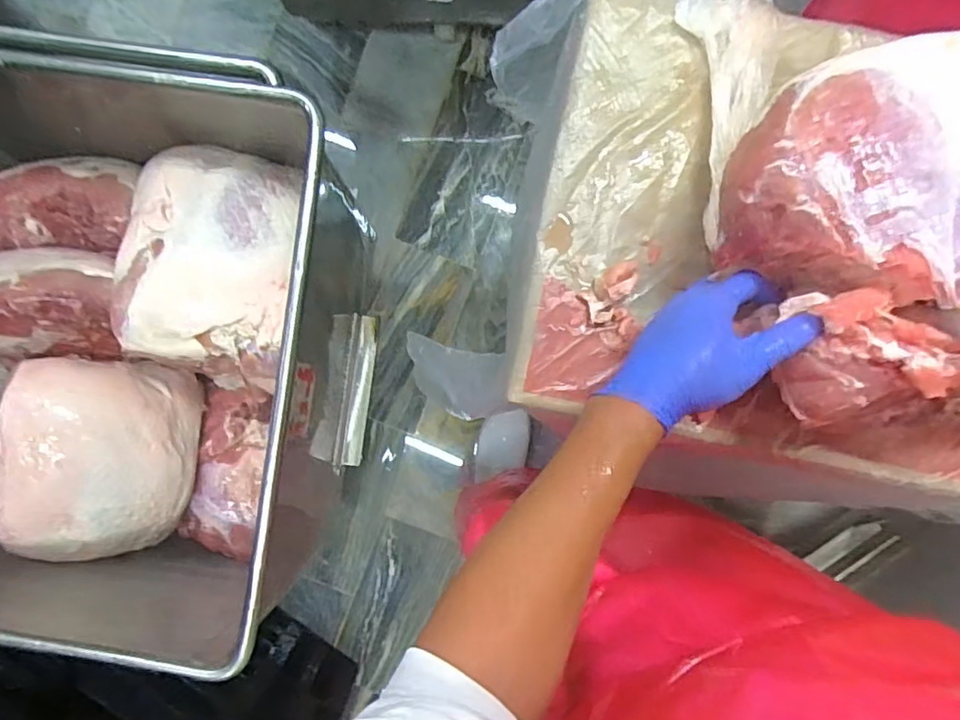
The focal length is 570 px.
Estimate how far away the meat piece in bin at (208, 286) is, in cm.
75.0
